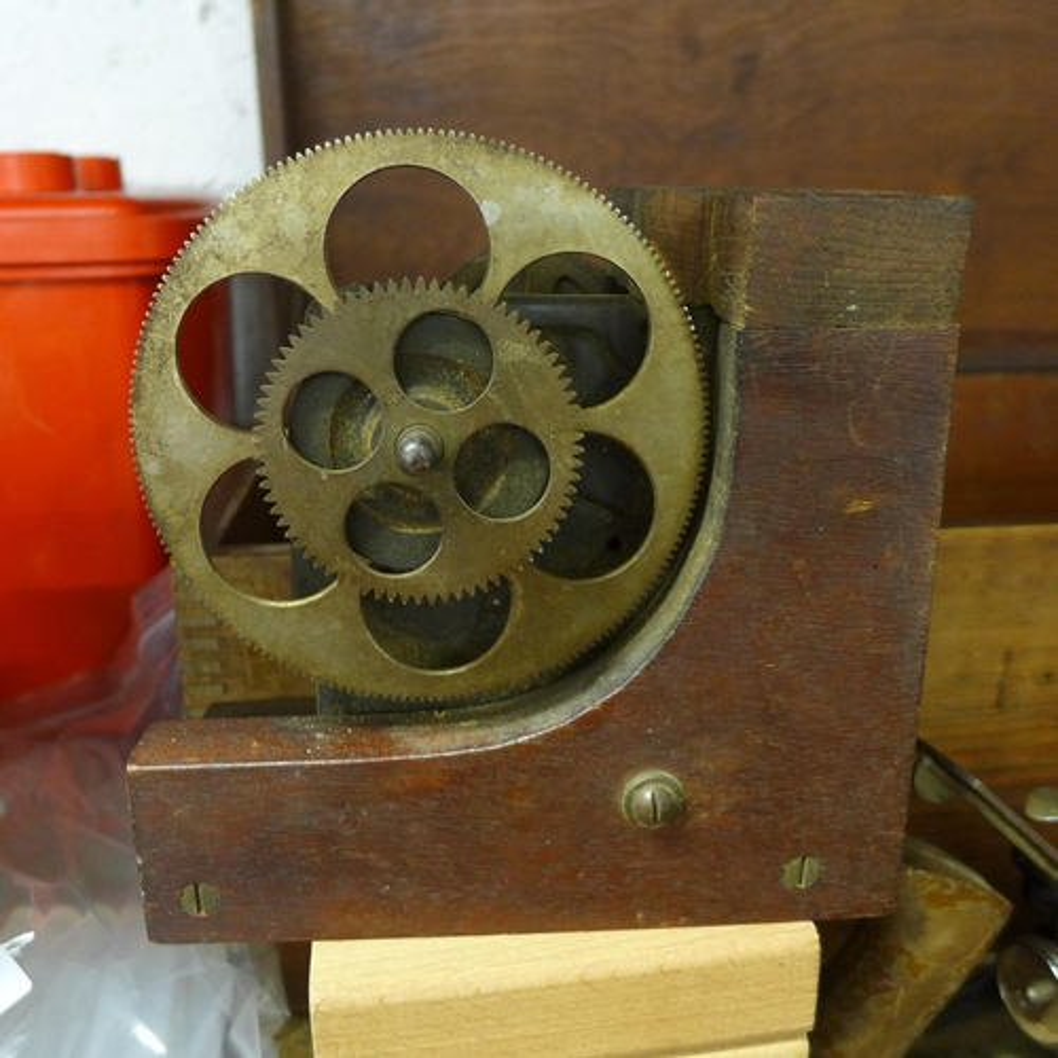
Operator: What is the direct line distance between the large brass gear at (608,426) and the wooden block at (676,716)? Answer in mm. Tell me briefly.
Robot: Somewhere around 58 mm.
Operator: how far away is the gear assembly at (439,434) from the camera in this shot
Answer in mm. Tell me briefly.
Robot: That's 301 mm.
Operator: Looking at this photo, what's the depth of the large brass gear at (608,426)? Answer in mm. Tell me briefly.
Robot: Close to 309 mm.
